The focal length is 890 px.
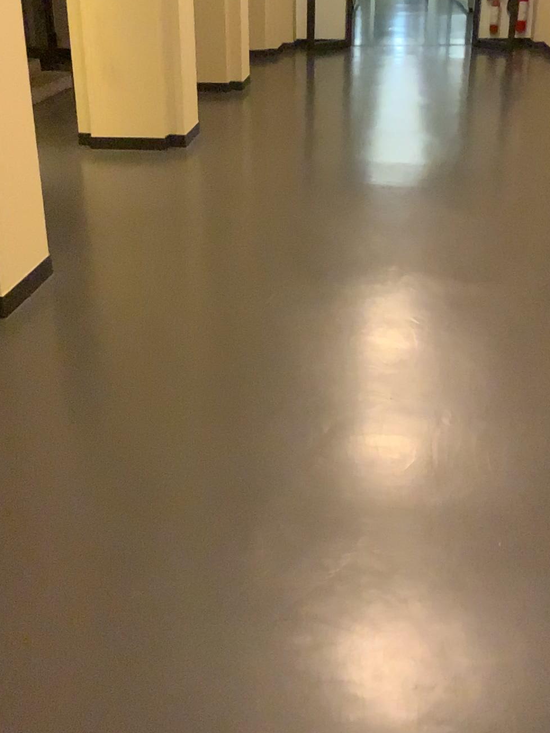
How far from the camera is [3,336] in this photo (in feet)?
11.1

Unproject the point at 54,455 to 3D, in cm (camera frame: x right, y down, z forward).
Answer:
(-65, 26, 264)

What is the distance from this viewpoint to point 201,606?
2071 mm

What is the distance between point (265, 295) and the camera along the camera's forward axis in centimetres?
377

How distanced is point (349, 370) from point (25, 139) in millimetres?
1706

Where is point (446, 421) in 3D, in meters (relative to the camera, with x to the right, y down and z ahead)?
(0.54, 0.17, 2.82)

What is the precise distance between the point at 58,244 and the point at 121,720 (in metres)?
2.99

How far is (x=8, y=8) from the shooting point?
11.2 ft

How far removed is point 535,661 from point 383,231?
2.90 metres

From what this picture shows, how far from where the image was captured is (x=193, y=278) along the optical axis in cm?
395

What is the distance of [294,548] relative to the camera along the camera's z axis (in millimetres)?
2265

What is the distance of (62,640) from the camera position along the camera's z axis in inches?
77.6

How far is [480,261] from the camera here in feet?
13.6

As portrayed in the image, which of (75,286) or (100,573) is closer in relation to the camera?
(100,573)

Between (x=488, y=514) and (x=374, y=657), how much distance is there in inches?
24.3

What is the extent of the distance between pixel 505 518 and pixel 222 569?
753 millimetres

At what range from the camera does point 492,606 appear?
6.80ft

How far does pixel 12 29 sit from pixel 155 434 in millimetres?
1839

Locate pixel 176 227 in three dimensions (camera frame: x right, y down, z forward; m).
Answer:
(-0.51, -0.72, 4.59)
